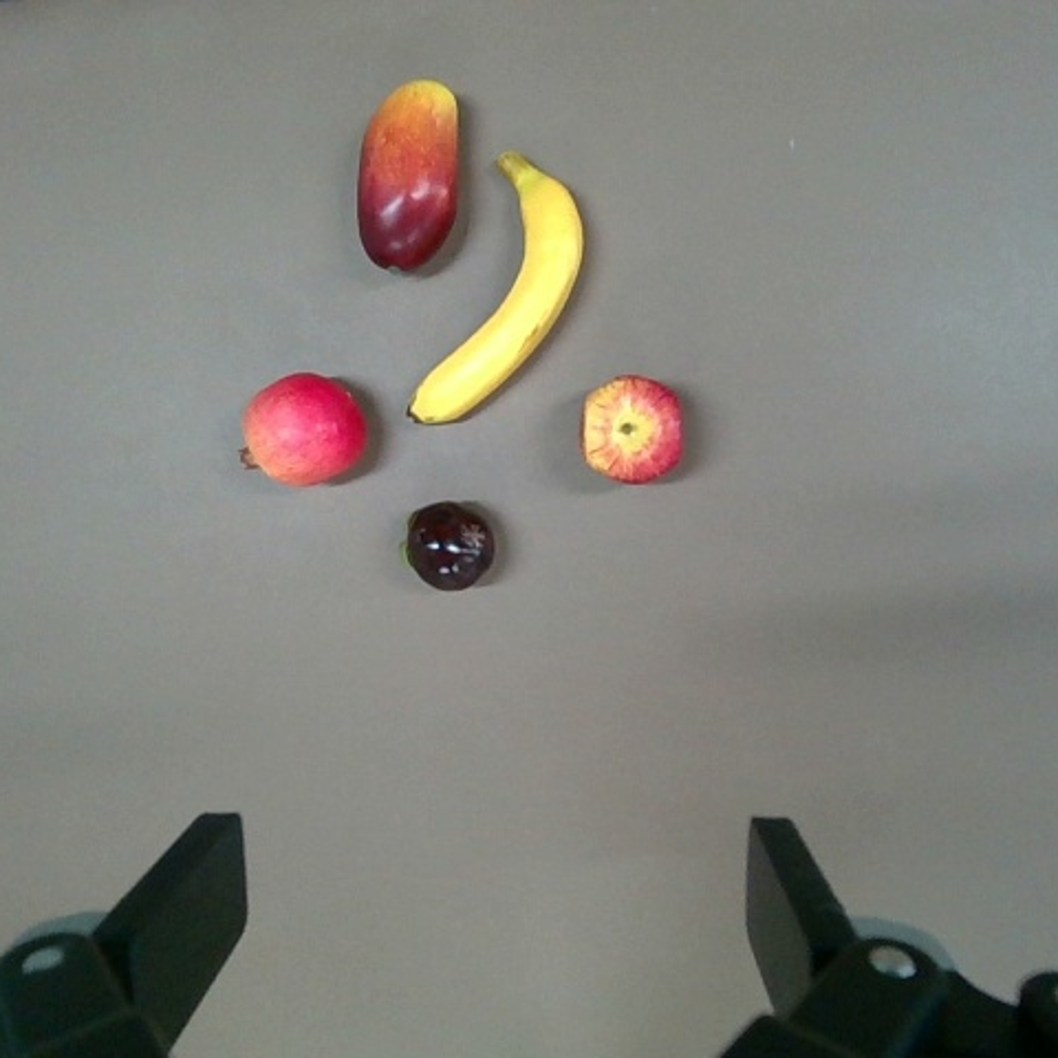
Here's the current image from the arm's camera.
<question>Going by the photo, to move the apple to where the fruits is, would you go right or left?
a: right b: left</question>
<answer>b</answer>
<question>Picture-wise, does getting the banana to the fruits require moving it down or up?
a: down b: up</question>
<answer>a</answer>
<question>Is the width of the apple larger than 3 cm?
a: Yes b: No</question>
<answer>a</answer>
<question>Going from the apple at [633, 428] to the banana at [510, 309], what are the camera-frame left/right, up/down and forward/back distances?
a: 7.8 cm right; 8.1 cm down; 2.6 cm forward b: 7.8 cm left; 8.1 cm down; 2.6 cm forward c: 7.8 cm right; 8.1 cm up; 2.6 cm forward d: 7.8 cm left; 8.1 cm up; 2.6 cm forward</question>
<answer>d</answer>
